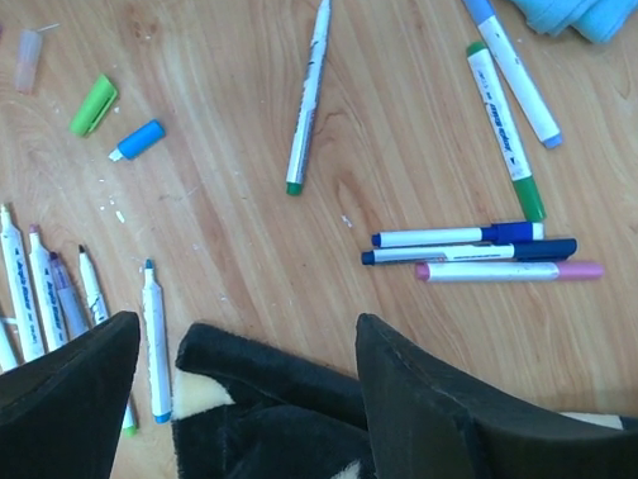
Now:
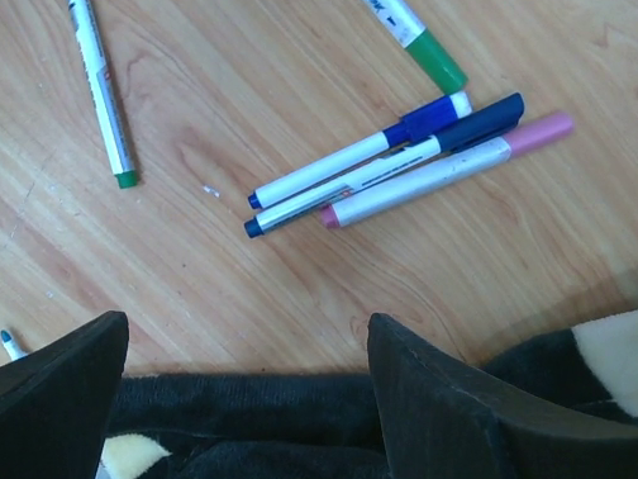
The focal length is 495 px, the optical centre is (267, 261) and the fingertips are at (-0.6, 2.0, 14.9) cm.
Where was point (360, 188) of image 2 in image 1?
[451, 259]
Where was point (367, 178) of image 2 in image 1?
[458, 254]
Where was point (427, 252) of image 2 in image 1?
[475, 322]
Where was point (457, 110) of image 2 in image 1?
[533, 234]
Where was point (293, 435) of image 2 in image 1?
[342, 417]
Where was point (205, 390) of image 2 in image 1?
[286, 362]
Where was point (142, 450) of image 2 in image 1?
[210, 392]
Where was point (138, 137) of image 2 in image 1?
[313, 164]
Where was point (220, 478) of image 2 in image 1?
[289, 425]
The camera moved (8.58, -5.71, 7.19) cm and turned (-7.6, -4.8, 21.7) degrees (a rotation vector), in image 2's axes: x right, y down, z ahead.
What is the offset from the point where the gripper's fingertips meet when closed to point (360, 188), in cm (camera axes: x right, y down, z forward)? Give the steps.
Same point in image 1: (451, 259)
Lens distortion: small
Corrected for the turn = (451, 259) rotated by (7.6, 4.8, -21.7) degrees = (476, 113)
Disparity in x = 476 - 360 = 116 px
Pixels from centre = 476 - 267 = 209 px
Depth = (focal length × move right - pixels from centre × move ahead) / disparity = (495 × 8.58 - 209 × 7.19) / 116 = (4247.1 - 1502.71) / 116 = 2744.39 / 116 = 23.7 cm
Right of the camera = (x - centre x) × depth / focal length = (360 - 267) × 23.7 / 495 = 4.5 cm
Down from the camera = (y - centre y) × depth / focal length = (188 - 261) × 23.7 / 495 = -3.5 cm
Offset = (right, down, depth) - fingertips = (4.5, -3.5, 23.7) - (-0.6, 2.0, 14.9) = (5.1, -5.5, 8.8) cm
Is that point where the fingertips would close? no
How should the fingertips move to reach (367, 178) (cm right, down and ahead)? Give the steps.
Same point in image 1: (458, 254)
Lens distortion: small
Corrected for the turn = (458, 254) rotated by (7.6, 4.8, -21.7) degrees = (481, 105)
Disparity in x = 481 - 367 = 114 px
Pixels from centre = 481 - 267 = 214 px
Depth = (focal length × move right - pixels from centre × move ahead) / disparity = (495 × 8.58 - 214 × 7.19) / 114 = (4247.1 - 1538.66) / 114 = 2708.44 / 114 = 23.8 cm
Right of the camera = (x - centre x) × depth / focal length = (367 - 267) × 23.8 / 495 = 4.8 cm
Down from the camera = (y - centre y) × depth / focal length = (178 - 261) × 23.8 / 495 = -4.0 cm
Offset = (right, down, depth) - fingertips = (4.8, -4.0, 23.8) - (-0.6, 2.0, 14.9) = (5.4, -6.0, 8.9) cm
Is that point where the fingertips would close? no
